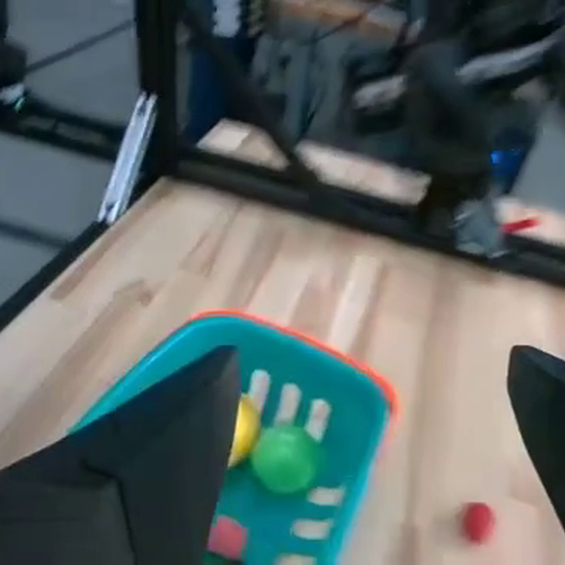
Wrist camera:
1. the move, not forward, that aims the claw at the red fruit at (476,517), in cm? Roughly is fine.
right: 9, down: 24
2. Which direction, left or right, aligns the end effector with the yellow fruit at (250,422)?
left
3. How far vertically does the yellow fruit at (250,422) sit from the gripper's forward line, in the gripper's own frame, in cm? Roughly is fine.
down: 18
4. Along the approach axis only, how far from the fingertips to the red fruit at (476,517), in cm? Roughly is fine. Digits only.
20
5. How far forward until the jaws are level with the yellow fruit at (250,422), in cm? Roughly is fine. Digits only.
23
